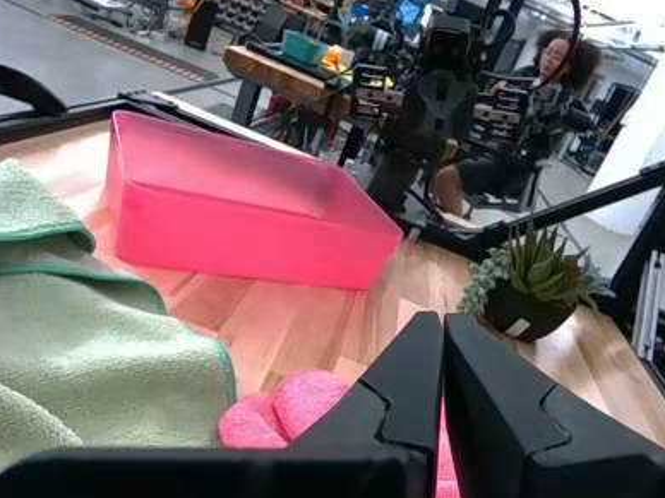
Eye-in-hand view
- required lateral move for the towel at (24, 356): left
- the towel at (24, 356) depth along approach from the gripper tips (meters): 0.141
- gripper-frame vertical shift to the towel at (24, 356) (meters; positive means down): +0.090
